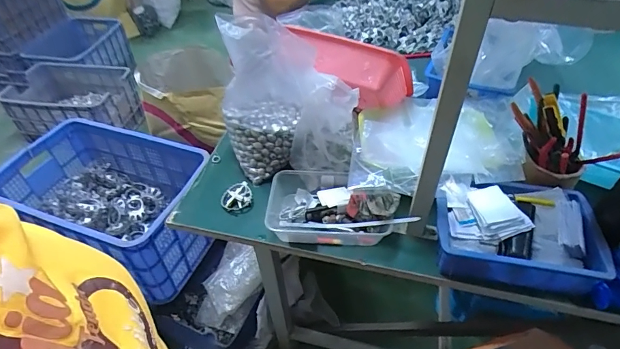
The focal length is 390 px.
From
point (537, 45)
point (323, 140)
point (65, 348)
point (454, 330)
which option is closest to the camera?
point (65, 348)

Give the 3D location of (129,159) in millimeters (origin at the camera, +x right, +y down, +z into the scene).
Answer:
(-617, -52, 1340)

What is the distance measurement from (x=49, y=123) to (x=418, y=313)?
1978 mm

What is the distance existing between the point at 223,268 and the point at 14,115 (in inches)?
64.33

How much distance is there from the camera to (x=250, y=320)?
1142 millimetres

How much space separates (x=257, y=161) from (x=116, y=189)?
2.532 feet

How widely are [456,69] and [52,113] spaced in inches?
84.85

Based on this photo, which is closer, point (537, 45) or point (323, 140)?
point (323, 140)

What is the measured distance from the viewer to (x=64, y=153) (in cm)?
136.9

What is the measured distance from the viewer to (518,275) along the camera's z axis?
609mm

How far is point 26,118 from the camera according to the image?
2052 millimetres

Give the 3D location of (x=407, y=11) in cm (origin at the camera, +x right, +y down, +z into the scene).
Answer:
(31.1, -52.2, 125.8)

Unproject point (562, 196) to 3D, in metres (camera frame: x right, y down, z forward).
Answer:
(0.425, 0.037, 0.661)

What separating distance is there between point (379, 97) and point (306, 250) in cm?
37.4

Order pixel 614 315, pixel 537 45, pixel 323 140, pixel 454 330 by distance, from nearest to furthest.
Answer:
pixel 614 315 < pixel 323 140 < pixel 537 45 < pixel 454 330

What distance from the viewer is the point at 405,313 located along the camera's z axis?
138.9 cm

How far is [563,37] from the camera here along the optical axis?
39.72 inches

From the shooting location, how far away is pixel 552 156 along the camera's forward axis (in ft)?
2.229

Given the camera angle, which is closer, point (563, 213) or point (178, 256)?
point (563, 213)

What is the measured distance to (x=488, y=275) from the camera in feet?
2.060

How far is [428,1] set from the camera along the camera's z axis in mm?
1231

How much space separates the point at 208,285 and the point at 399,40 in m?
0.969
